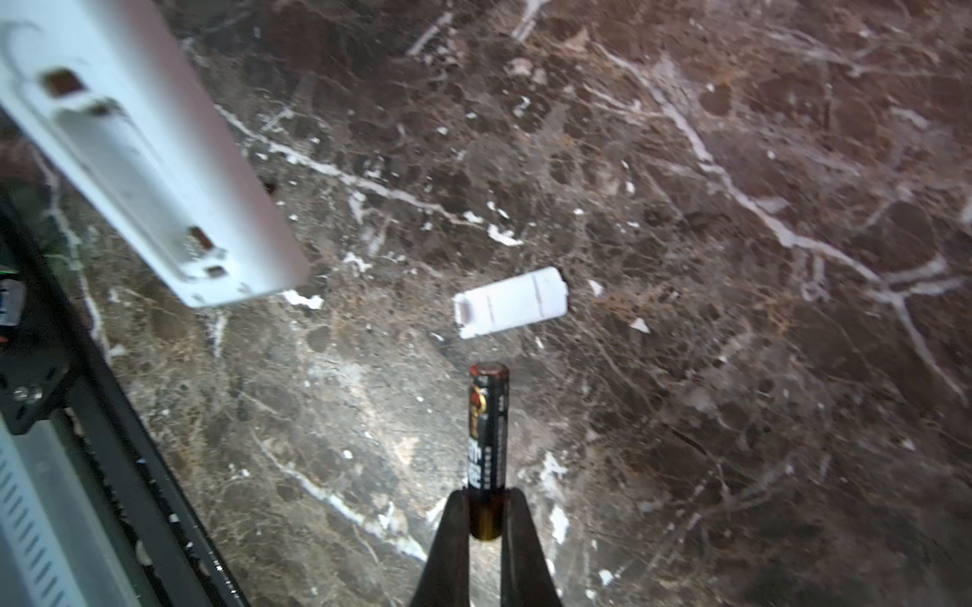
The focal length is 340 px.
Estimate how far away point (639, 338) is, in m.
0.171
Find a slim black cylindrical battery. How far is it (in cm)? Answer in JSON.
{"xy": [491, 374], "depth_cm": 8.4}
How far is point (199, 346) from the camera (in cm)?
23.5
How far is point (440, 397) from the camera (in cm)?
19.0
